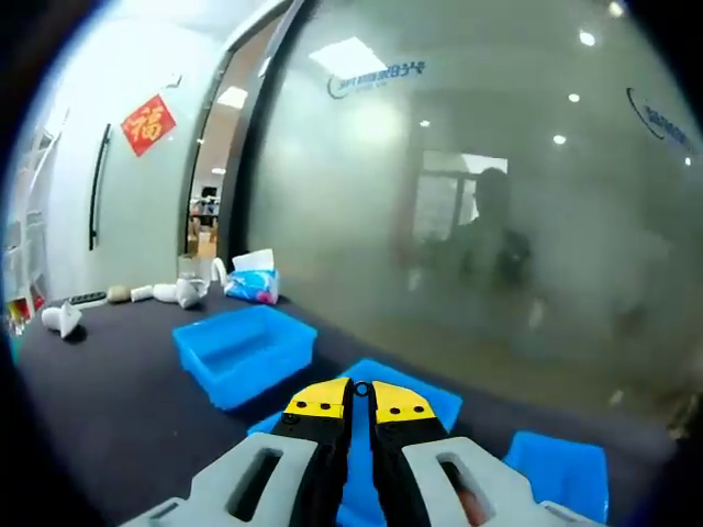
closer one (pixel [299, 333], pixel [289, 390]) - Pixel [289, 390]
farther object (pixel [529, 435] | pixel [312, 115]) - Pixel [312, 115]
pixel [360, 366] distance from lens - 24 centimeters
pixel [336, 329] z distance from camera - 43 centimeters
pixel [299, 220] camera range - 51 centimeters
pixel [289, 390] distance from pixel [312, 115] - 56 centimeters
